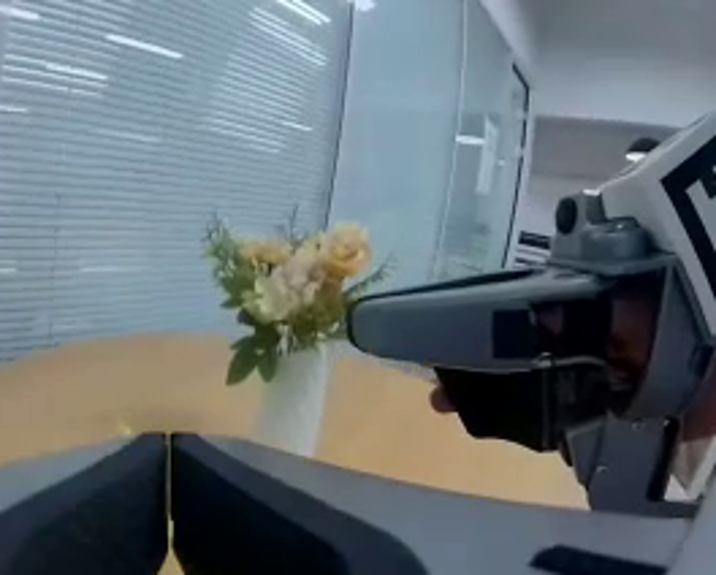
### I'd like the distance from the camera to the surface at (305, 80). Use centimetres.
115.5 centimetres

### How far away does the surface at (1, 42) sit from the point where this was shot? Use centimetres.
45.2 centimetres

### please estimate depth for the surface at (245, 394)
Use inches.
26.8 inches

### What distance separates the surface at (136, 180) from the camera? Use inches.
31.0 inches

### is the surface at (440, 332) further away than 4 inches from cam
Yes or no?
Yes

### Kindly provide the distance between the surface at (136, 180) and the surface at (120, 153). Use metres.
0.075 metres

